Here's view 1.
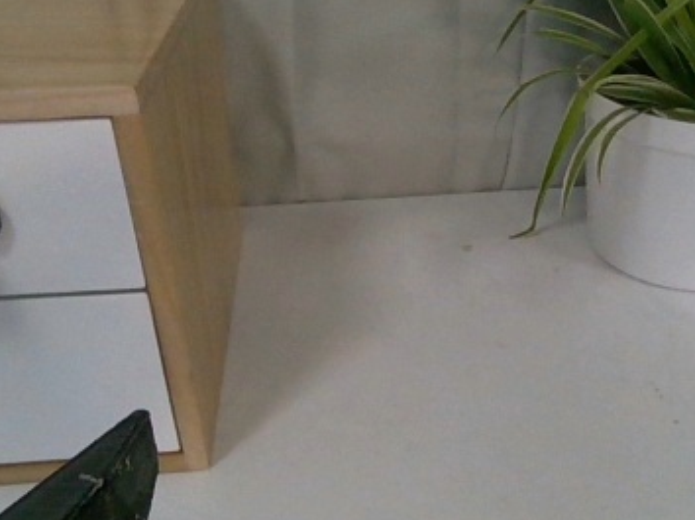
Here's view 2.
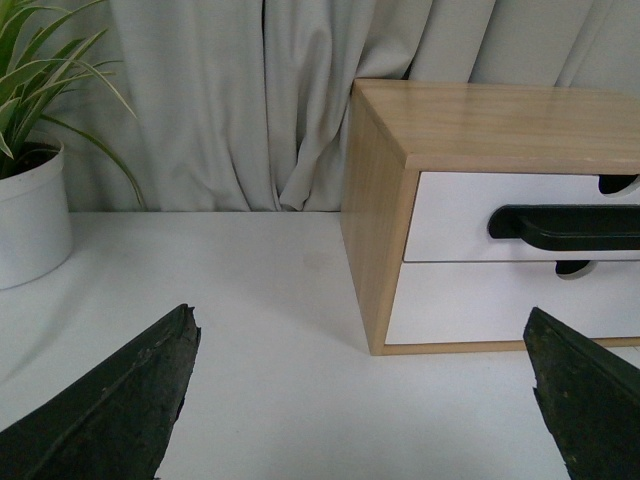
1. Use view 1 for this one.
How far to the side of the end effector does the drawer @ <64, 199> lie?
Left: 14.5 cm.
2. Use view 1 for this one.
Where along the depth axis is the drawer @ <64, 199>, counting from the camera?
Roughly 31.9 cm.
